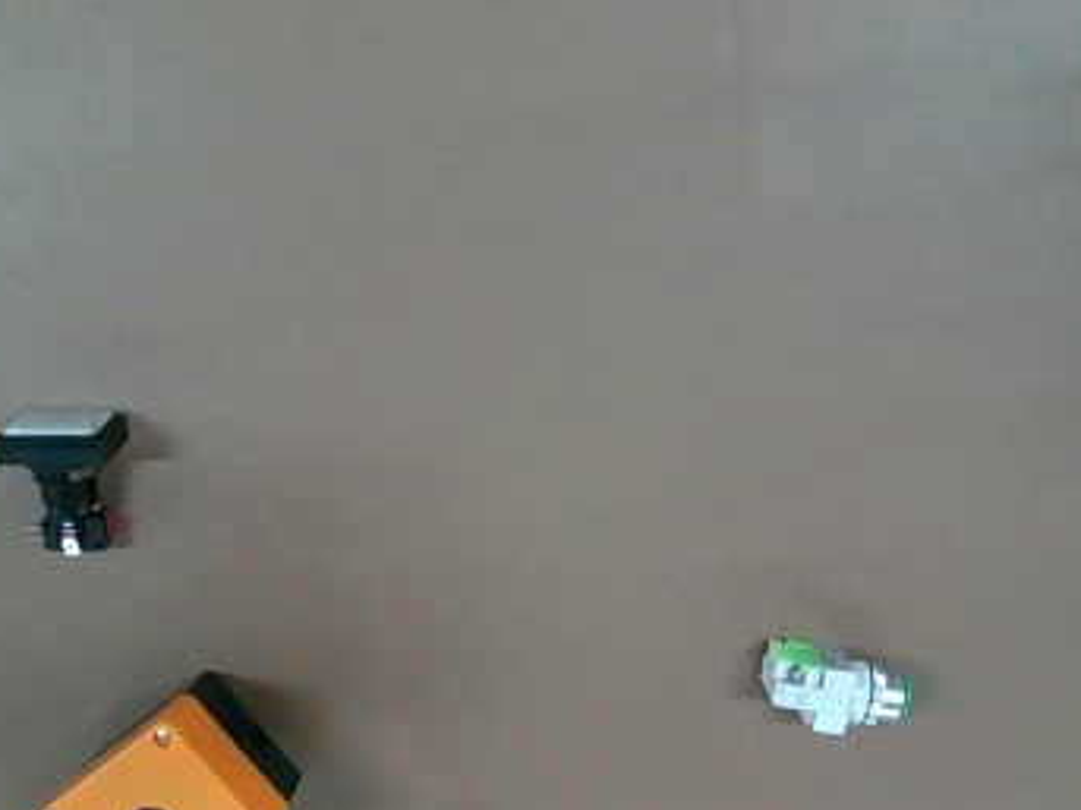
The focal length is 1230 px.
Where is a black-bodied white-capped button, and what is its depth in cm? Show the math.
Position in the image: (61, 474)
Endpoints: (58, 411), (58, 553)
Size in the image = 553 - 411 = 142 px
Real size ≈ 6.4 cm
Distance = focal length · real size / size in the image = 1230 · 6.4 / 142 = 55.4 cm
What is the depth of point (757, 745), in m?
0.580
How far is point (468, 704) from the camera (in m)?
0.576
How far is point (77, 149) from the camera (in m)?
0.519
